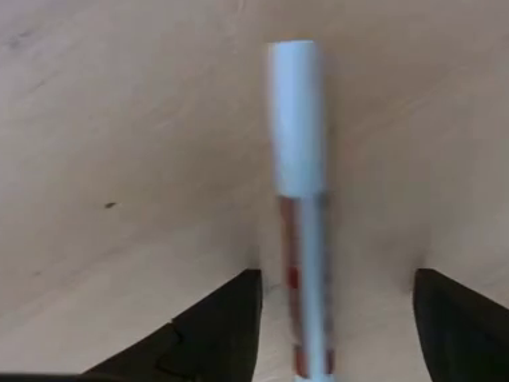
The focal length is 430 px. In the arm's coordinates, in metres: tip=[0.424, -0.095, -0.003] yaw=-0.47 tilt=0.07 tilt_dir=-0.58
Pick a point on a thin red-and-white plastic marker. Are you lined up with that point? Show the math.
Thin red-and-white plastic marker: at (301, 222)
Going straight down, the gripper lands at: (324, 288)
Gap right in the picture ≈ -0.007 m
Gap up in the picture ≈ 0.020 m
Picture right, in the arm's axes = (cos(yaw), sin(yaw)) = (cos(-0.47), sin(-0.47)) = (0.892, -0.453)
Picture up, in the arm's axes = (-sin(yaw), cos(yaw)) = (0.453, 0.892)
Move = gap right × picture right + gap up × picture up = -0.007 × (0.892, -0.453) + 0.020 × (0.453, 0.892) = (0.003, 0.021) m
Goal = tip + move = (0.424, -0.095) + (0.003, 0.021) = (0.427, -0.074) m
Length of the move = √(0.003² + 0.021²) = 0.021 m
Lined up (within 0.02 m)? 0.021 ≥ 0.02, so no
